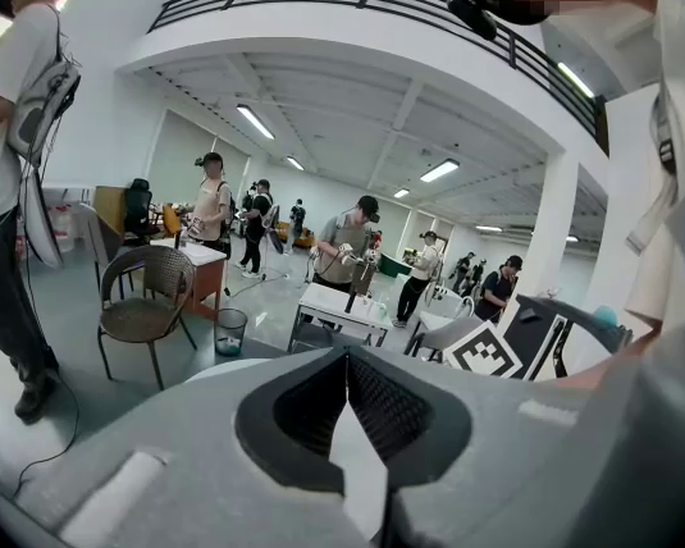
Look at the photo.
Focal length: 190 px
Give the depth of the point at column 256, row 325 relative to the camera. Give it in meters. roughly 2.16 m
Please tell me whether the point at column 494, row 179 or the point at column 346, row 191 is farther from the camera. the point at column 346, row 191
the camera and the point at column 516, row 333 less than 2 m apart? yep
